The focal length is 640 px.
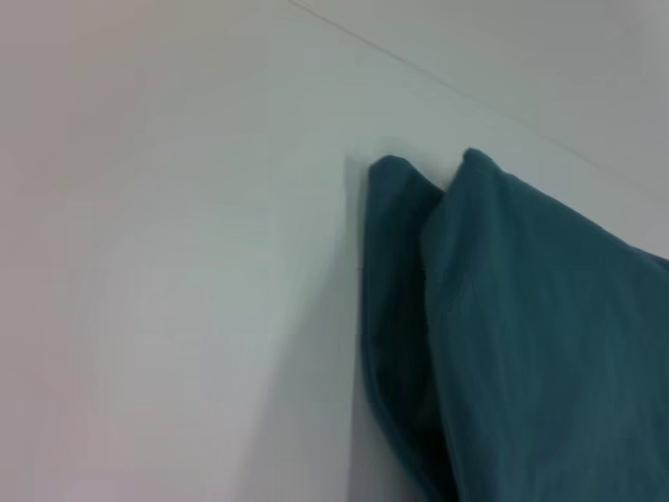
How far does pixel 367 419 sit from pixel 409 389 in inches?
0.98

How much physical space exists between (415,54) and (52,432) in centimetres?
31.6

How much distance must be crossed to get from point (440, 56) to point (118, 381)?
1.025ft

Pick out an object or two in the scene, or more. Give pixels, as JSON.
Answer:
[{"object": "shirt", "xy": [544, 335]}]

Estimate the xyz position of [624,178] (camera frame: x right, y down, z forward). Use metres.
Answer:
(0.212, -0.055, 0.459)

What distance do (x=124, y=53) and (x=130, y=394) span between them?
157 mm

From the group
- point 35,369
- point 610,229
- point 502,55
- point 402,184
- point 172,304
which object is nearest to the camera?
point 35,369

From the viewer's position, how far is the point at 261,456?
21.4 centimetres

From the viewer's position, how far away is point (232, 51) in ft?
1.048

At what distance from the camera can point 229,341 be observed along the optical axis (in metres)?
0.230

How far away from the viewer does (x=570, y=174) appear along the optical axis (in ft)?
1.386

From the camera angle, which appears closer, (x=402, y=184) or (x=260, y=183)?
(x=260, y=183)

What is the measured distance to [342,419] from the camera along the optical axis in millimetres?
237

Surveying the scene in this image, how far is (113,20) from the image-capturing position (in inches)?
11.43

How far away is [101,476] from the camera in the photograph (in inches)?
7.31

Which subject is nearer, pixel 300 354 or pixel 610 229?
pixel 300 354

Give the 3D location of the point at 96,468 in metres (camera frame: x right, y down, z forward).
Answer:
(-0.067, 0.062, 0.186)

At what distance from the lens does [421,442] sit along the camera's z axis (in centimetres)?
24.6
